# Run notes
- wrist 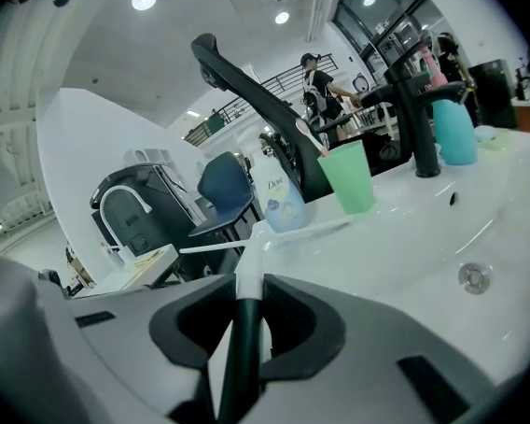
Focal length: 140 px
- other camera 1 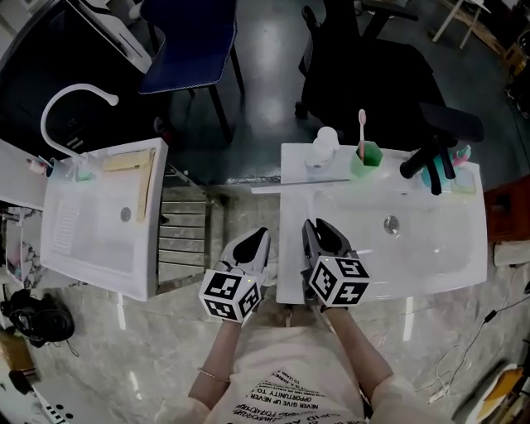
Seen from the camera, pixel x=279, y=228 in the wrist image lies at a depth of 8.4 in.
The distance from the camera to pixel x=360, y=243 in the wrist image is 5.7 in.
